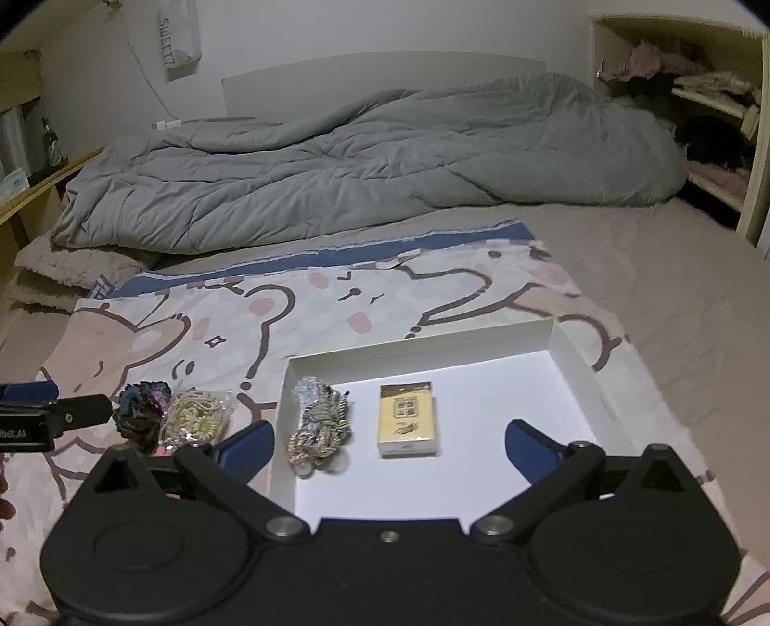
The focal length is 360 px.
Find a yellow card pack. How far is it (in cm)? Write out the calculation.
Location: (409, 419)
Opposite edges: (378, 422), (436, 418)
Size in pixels = √((436 - 378)² + (422 - 418)²) = 58 px
True size ≈ 5.6 cm
Depth = focal length · true size / size in pixels = 360 · 5.6 / 58 = 34.8 cm
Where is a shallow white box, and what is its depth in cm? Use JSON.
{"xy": [419, 348], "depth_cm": 40.0}
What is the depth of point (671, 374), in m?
0.38
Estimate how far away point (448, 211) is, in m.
0.77
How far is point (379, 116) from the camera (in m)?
0.92
